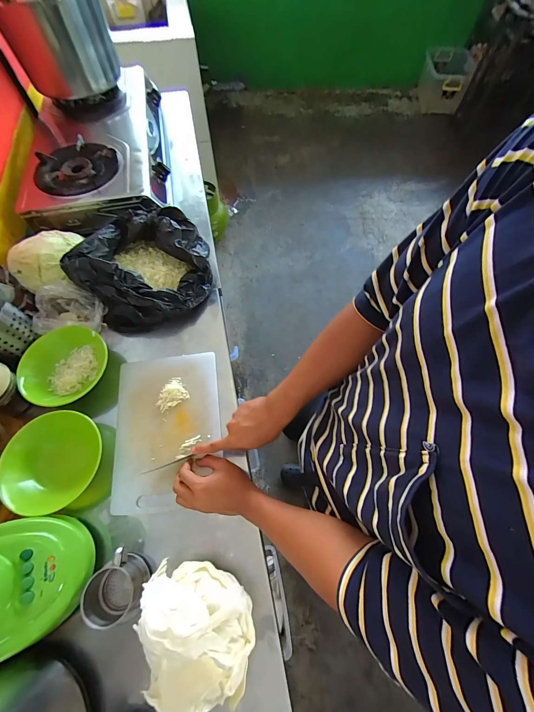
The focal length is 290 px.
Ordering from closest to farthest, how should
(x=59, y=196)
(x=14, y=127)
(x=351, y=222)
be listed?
1. (x=59, y=196)
2. (x=14, y=127)
3. (x=351, y=222)

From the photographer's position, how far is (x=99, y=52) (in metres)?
0.81

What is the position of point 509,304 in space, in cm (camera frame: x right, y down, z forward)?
(16.6, -3.5, 19.7)

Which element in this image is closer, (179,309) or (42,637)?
(42,637)

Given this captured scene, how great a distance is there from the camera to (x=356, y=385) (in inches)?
15.41

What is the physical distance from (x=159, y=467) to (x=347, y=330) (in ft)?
1.40

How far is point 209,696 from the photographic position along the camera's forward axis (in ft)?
1.20

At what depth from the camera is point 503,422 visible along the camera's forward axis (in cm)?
19.2

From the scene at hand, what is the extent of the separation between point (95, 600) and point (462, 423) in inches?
22.71

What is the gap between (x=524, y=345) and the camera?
18.5cm

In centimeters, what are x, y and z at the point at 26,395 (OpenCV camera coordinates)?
(-45.7, 7.5, 54.7)

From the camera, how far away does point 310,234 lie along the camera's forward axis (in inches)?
72.26

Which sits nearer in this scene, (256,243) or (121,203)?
(121,203)

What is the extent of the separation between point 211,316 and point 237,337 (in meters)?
0.82

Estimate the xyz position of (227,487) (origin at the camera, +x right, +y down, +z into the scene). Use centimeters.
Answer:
(-6.6, 22.0, 48.3)

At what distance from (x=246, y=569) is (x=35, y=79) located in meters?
1.33

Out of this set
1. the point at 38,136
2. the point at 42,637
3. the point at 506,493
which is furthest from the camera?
the point at 38,136

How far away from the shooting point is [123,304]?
2.044ft

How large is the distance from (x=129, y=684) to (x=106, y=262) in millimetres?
766

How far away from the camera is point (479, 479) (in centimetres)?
19.7

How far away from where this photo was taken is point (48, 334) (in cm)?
58.4

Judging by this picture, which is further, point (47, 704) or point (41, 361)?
point (41, 361)

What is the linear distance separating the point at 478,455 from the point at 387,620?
18.4cm
